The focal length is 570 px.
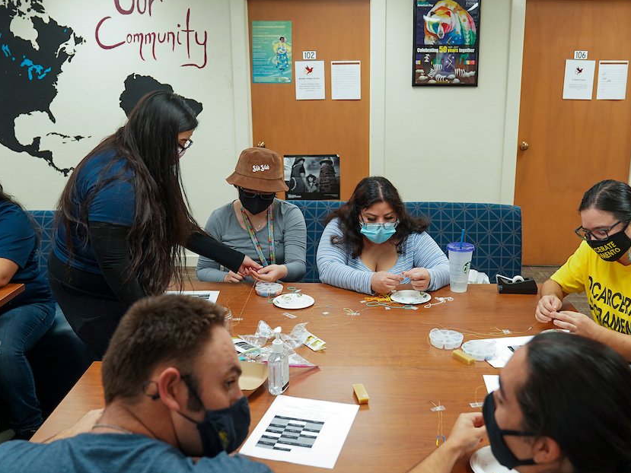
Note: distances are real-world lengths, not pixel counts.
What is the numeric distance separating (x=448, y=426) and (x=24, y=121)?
4.59m

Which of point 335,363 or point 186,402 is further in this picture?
point 335,363

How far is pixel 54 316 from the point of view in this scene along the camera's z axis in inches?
105

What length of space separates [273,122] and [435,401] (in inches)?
142

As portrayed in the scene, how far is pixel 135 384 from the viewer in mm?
917

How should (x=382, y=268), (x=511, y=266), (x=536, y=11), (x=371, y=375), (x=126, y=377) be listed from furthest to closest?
(x=536, y=11) > (x=511, y=266) > (x=382, y=268) > (x=371, y=375) > (x=126, y=377)

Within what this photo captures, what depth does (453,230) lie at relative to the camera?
316 cm

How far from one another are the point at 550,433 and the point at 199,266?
2.06m

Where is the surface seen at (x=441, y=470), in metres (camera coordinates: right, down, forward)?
(0.26, 0.49, 1.16)

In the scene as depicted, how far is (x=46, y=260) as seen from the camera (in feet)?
10.1

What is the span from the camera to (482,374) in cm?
163

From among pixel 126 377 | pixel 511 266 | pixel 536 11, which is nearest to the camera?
pixel 126 377

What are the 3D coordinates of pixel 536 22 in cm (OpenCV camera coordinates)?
(172, -167, 443)

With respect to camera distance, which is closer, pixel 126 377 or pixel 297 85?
pixel 126 377

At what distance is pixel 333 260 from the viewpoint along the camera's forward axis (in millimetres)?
2520

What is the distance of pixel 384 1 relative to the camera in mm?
4395

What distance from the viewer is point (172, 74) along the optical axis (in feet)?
15.3

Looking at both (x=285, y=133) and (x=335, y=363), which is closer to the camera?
(x=335, y=363)

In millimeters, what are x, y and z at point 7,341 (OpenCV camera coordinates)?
(-1262, 435, 2389)

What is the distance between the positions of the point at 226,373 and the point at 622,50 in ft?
15.2

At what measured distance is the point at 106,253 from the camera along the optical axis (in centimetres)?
178

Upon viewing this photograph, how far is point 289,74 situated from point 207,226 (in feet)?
7.25

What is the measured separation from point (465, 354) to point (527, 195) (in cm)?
339
